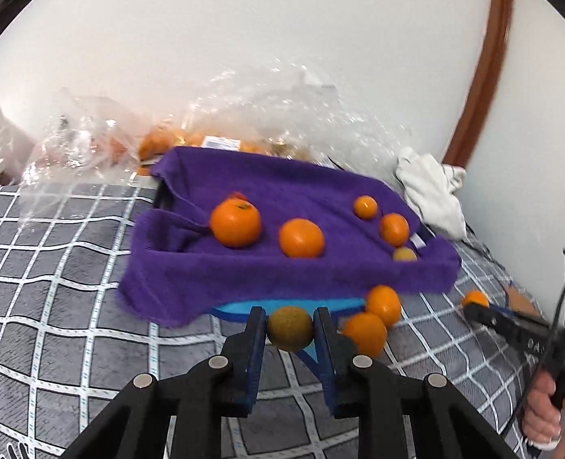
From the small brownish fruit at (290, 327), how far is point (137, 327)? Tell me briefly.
~3.9 inches

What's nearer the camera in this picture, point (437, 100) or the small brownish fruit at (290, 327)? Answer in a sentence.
I'd say the small brownish fruit at (290, 327).

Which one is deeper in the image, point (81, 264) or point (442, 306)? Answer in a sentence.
I'd go with point (442, 306).

